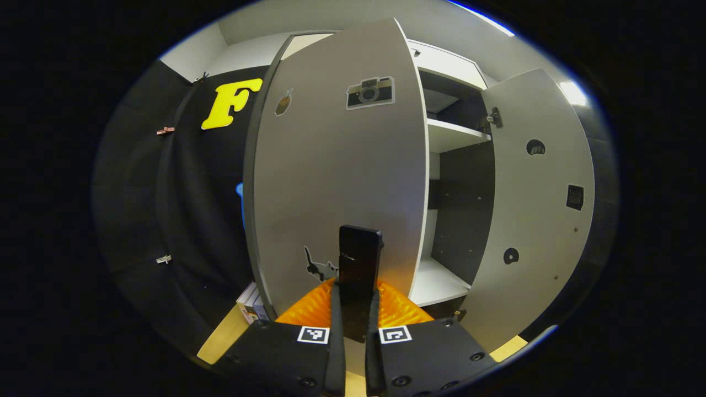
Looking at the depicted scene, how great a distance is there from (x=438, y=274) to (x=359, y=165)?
509mm

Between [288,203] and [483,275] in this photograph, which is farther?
[483,275]

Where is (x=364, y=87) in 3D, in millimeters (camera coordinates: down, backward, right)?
(-143, -159, 15)

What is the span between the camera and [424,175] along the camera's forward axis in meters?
0.14

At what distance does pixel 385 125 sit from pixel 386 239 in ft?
0.39

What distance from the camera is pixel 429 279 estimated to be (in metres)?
0.45

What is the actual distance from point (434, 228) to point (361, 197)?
559mm

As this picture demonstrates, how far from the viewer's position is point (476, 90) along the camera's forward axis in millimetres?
291

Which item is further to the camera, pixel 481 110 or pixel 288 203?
pixel 481 110

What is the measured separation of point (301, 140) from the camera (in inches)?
8.19

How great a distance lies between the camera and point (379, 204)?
15.9cm

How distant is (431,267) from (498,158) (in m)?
0.45

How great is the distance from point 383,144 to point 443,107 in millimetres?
535

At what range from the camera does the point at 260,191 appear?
0.837ft

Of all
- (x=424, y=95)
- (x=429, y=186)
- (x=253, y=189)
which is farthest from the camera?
(x=429, y=186)

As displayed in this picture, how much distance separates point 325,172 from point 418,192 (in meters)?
0.10

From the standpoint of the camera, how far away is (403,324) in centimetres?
7.0

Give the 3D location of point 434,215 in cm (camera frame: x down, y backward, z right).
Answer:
(6.6, -61.1, 31.1)

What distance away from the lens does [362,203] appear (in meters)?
0.17

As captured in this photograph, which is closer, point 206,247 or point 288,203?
point 288,203

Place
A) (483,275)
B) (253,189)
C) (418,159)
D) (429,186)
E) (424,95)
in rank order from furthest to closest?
(429,186)
(424,95)
(483,275)
(253,189)
(418,159)

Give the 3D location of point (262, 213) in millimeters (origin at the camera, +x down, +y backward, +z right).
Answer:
(24, -255, -141)

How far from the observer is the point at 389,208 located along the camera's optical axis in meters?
0.15
